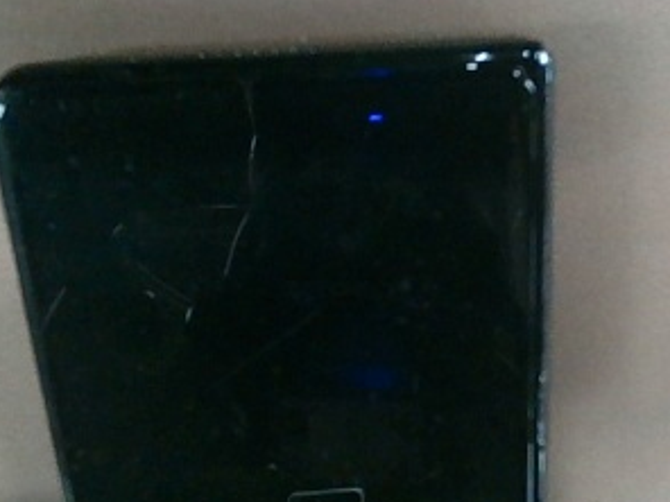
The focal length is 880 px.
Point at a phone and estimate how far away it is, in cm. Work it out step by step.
Pixel: (279, 252)
Opposite edges: (53, 433), (541, 430)
Size in pixels = sqrt((541 - 53)^2 + (433 - 430)^2) = 488 px
Real size ≈ 6.9 cm
Distance = focal length * real size / size in pixels = 880 * 6.9 / 488 = 12.4 cm
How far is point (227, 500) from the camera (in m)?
0.13
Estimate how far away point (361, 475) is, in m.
0.13
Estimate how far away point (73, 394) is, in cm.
12.0
